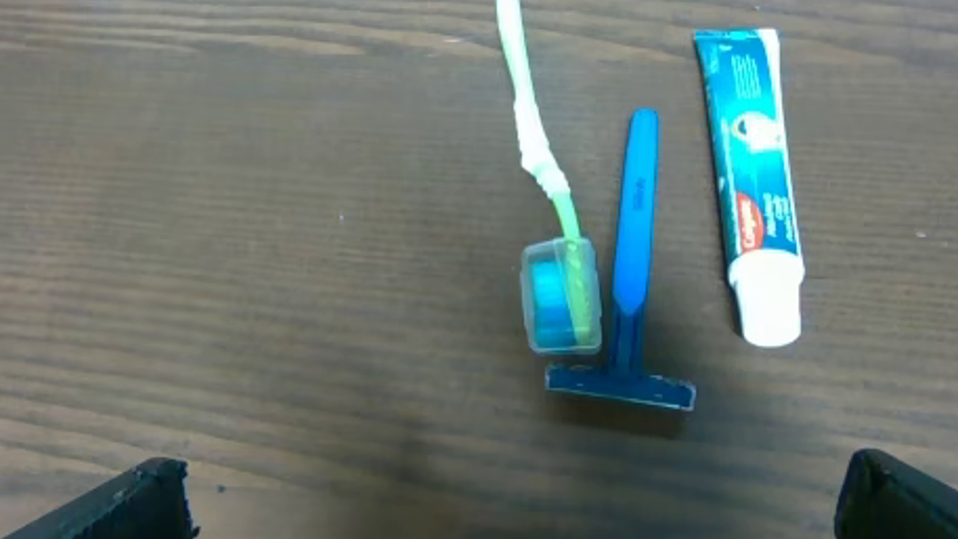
A person stands in front of the camera, facing it. Which of their hands, left or right, is nearer to the toothpaste tube?
Answer: left
Looking at a transparency of this image from the side where it reads correctly, is the toothpaste tube to the left or right?
Answer: right
